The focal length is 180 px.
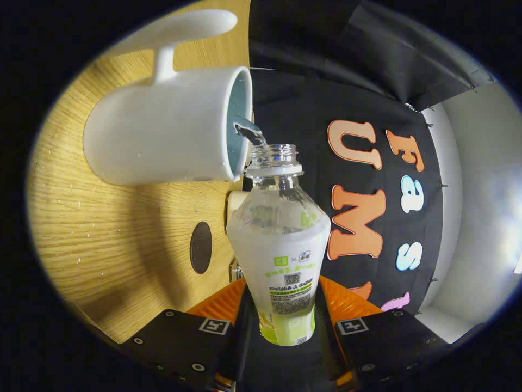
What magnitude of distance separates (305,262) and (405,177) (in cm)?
103.6

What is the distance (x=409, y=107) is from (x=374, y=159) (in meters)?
0.926

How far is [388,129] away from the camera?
2.643 feet

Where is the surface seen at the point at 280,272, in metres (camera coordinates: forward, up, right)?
(0.082, -0.044, 0.009)

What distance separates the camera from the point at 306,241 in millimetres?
77

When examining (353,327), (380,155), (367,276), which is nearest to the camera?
(353,327)

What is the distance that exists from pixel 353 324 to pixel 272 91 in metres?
1.019

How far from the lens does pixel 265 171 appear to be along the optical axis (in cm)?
8.4

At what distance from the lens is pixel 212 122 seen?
4.7cm

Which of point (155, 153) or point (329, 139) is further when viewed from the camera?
point (329, 139)

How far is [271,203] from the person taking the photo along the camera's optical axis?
3.38 inches

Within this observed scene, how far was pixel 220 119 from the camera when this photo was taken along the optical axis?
0.047 metres

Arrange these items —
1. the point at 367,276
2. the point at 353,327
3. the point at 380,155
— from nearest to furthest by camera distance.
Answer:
1. the point at 353,327
2. the point at 367,276
3. the point at 380,155

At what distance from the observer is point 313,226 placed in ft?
0.262

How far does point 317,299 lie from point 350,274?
71.2cm

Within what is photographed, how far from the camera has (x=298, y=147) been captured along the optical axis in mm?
739

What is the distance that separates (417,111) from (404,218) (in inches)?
46.30

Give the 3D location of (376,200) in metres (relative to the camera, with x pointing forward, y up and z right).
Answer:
(0.697, -0.017, 0.524)

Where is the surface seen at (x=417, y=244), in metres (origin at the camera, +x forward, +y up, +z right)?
(0.687, -0.315, 0.878)

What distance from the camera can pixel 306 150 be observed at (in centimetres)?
73.6

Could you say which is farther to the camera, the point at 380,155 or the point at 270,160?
the point at 380,155

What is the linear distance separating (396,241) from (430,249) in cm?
41.2

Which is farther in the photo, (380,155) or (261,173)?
(380,155)
